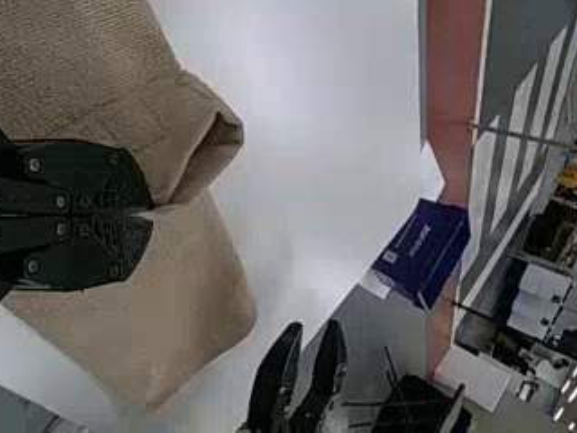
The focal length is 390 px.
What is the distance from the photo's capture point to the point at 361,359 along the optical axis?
3376 millimetres

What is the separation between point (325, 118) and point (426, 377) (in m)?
5.70

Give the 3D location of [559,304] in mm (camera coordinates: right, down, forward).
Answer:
(4818, 1556, 6944)

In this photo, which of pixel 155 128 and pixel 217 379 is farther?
pixel 217 379

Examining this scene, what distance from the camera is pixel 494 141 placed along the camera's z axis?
3844 millimetres

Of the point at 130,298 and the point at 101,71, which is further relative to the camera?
the point at 130,298

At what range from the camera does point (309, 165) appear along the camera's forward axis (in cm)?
45.2

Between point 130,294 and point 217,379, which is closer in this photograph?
point 130,294

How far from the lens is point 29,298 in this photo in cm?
26.8

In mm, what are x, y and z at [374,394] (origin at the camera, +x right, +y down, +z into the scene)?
(859, 1786, 3925)

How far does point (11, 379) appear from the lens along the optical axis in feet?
0.92

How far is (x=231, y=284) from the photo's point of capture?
1.311 ft

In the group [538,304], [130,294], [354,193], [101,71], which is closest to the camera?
[101,71]

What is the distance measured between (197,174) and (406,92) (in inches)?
15.34

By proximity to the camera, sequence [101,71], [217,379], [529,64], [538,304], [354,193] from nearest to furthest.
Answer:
[101,71] < [217,379] < [354,193] < [529,64] < [538,304]

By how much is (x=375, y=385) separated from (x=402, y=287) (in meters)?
2.27

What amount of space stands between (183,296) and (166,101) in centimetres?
18.6

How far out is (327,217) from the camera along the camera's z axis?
0.52 metres

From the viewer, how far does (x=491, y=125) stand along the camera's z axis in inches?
142.84

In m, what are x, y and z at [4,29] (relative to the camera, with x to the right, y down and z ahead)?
(-0.155, -0.102, 0.208)

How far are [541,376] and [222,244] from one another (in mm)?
8242

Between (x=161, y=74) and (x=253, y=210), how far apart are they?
17.0 cm

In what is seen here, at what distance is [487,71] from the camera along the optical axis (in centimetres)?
310.7
